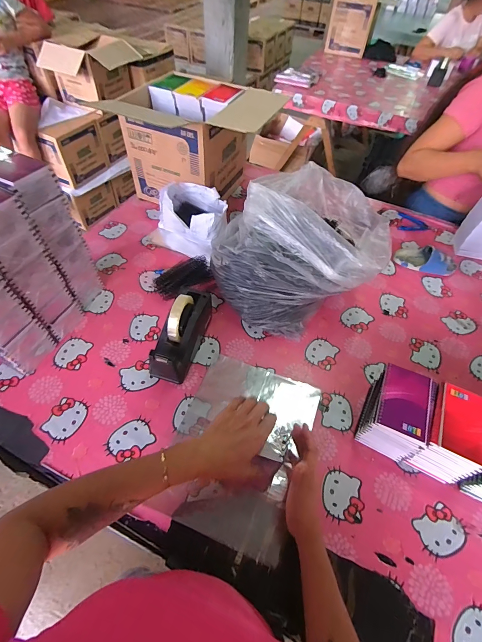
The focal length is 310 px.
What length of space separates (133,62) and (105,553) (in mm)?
2678

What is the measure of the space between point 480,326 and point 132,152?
1.148 m

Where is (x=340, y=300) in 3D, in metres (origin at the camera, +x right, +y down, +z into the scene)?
(0.278, -0.057, 0.869)

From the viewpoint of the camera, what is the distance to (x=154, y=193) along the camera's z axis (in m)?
1.081

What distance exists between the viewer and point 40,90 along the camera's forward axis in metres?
2.025

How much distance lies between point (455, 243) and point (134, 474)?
1.145 m

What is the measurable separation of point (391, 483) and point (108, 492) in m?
0.510

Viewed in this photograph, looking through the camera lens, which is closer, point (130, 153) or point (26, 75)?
point (130, 153)

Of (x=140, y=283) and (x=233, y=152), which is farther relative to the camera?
(x=233, y=152)

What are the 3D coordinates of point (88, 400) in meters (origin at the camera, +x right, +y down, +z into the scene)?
(-0.328, 0.170, 0.671)

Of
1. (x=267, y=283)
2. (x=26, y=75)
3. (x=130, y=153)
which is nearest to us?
(x=267, y=283)

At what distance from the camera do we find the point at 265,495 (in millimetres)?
573

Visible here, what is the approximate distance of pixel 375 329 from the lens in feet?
2.689

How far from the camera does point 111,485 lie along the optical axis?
39.8cm

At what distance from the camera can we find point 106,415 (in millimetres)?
653

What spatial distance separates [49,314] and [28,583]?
52.8 centimetres

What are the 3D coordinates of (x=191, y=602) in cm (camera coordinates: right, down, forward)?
(-5.0, 28.1, 31.1)

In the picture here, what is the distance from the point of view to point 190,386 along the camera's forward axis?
2.291 ft

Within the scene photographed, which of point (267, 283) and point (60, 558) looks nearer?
point (267, 283)

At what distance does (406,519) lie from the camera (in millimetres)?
567

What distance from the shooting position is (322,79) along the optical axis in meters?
2.114

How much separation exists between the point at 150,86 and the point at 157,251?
1.705 feet

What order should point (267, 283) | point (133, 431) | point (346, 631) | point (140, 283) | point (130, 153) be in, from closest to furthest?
point (346, 631), point (133, 431), point (267, 283), point (140, 283), point (130, 153)
